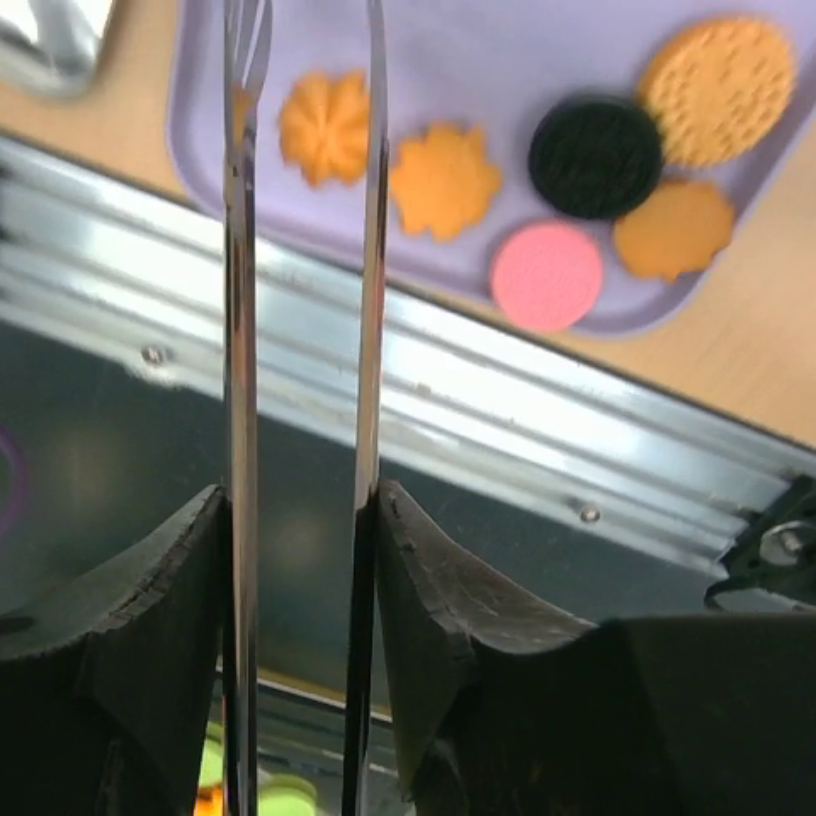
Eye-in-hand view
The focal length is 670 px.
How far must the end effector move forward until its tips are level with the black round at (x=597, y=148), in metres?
0.142 metres
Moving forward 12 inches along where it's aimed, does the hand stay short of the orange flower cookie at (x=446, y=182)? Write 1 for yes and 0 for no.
0
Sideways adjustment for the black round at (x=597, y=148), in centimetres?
10.2 centimetres right
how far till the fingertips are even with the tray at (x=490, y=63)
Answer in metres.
0.170 metres
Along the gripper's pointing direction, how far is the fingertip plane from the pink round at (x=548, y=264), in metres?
0.137 metres
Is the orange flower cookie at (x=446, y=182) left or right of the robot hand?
right
